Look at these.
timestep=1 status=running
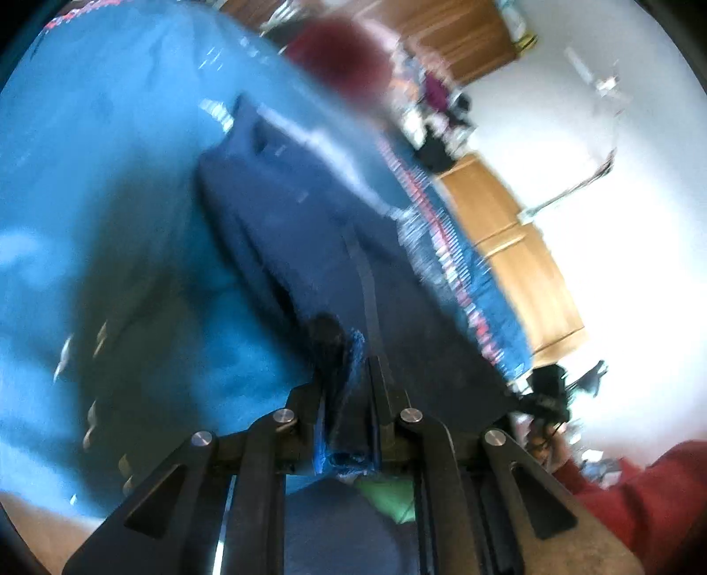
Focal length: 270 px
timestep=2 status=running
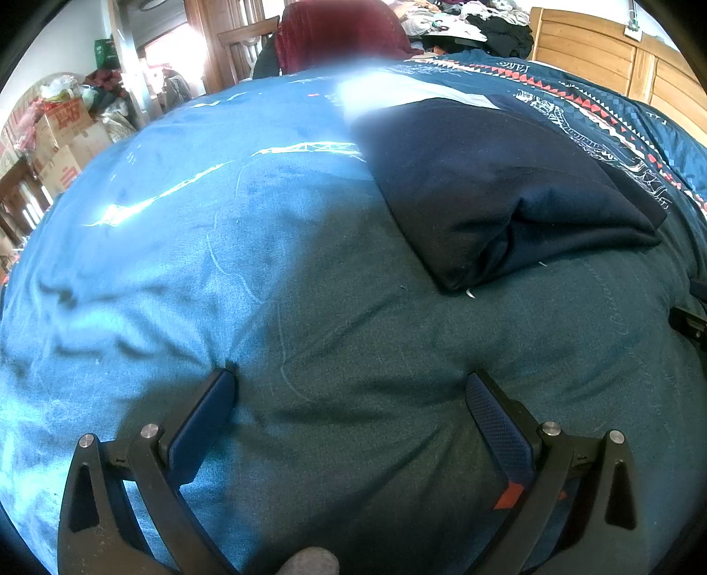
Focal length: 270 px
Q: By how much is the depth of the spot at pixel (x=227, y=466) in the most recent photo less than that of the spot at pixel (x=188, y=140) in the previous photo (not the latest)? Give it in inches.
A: 6.1
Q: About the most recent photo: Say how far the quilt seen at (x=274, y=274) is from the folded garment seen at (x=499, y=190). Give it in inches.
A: 4.3
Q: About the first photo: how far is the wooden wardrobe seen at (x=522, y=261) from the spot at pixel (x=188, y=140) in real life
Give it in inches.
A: 62.0
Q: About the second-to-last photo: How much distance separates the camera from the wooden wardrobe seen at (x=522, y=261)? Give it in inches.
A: 51.7
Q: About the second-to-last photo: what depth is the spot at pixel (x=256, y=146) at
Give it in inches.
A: 13.5
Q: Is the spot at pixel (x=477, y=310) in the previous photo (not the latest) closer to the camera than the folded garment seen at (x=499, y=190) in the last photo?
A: No
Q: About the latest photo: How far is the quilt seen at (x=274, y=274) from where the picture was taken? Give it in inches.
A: 4.9
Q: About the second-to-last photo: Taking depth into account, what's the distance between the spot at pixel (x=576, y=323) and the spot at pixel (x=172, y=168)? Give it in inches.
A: 63.6
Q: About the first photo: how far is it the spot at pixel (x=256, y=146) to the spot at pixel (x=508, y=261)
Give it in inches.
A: 56.9
